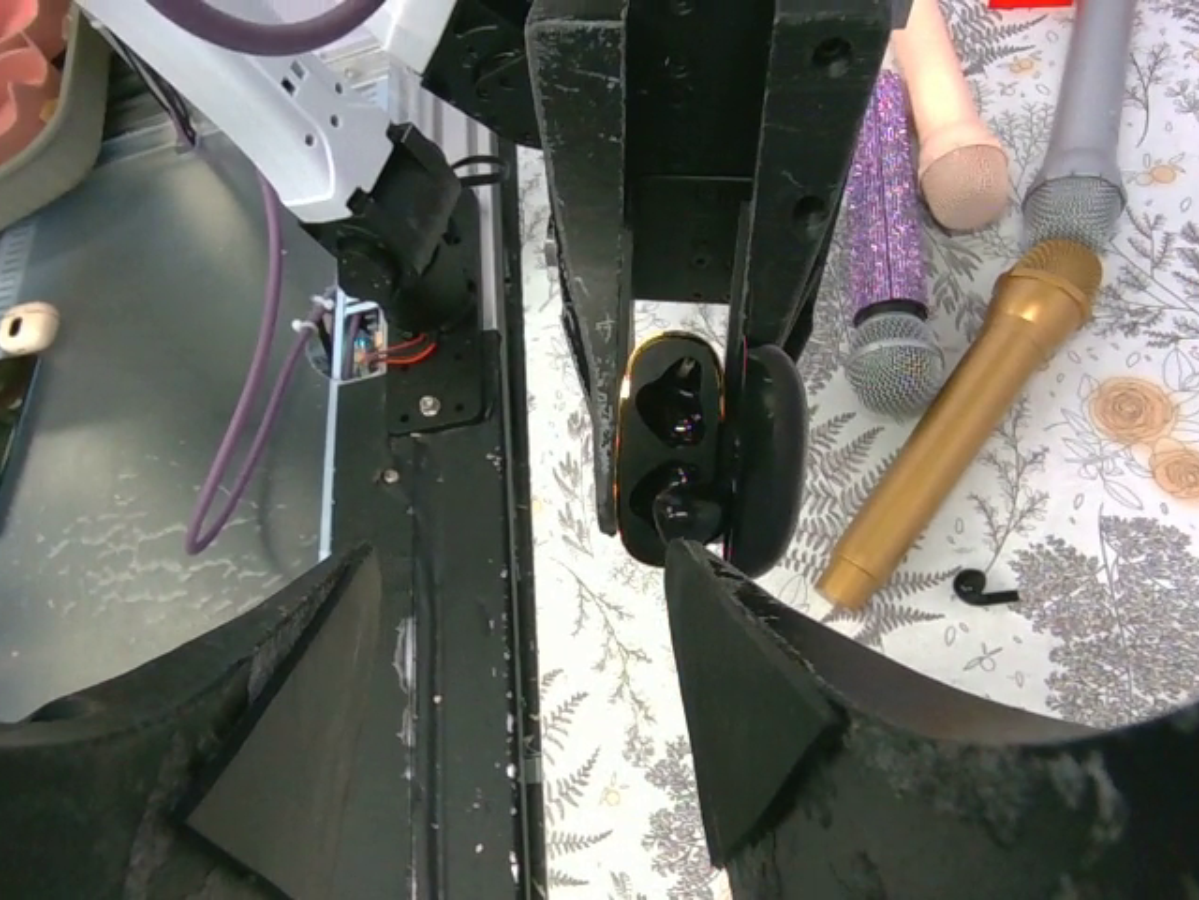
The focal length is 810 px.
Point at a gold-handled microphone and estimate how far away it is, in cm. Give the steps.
Position in the image: (1046, 291)
Endpoints: (819, 589), (1083, 246)
Span in the image = √((1083 - 819)² + (589 - 246)²) = 433 px
True span ≈ 23.0 cm
Depth = focal length × true span / span in the image = 810 × 23.0 / 433 = 43.0 cm
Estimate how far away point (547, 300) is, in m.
0.57
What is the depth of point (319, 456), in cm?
57.0
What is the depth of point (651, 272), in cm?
23.7
